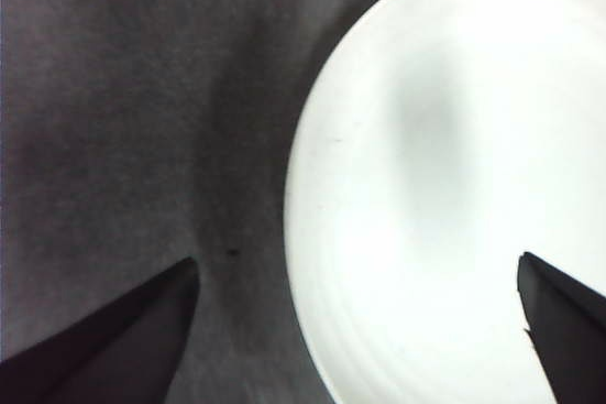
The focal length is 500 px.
Input: Along the hand's own axes, what displacement gets it to the white plate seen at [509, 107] (inches)? Answer in JSON. Count left and up and forward as positive.
Output: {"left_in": -2.5, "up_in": 0.5, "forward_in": 4.1}
